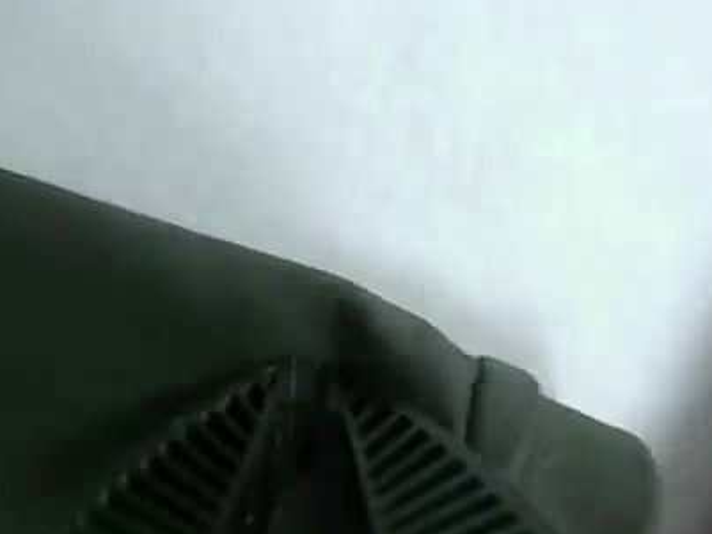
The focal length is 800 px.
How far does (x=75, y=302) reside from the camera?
0.124 meters

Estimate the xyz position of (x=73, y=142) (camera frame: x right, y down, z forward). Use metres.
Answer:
(-0.046, -0.020, 0.131)

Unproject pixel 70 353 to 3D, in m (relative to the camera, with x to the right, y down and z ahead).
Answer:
(-0.044, 0.014, 0.125)

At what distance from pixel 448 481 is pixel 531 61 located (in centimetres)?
7.5

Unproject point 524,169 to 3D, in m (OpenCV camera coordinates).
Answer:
(0.029, -0.017, 0.138)

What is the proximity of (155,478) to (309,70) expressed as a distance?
0.071 meters

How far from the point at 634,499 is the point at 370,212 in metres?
0.064

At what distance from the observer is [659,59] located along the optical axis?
14.0 centimetres

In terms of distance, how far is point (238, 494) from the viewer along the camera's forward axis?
0.100 meters

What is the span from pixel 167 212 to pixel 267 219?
0.016 metres

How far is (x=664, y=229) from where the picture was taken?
140mm

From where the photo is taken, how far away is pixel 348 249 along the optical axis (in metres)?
0.135

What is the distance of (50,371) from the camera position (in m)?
0.124

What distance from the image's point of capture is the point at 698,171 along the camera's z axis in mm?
141

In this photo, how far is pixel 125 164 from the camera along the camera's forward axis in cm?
13.2

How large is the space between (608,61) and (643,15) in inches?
0.41

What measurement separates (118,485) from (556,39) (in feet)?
0.329

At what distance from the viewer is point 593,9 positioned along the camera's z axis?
0.457 ft
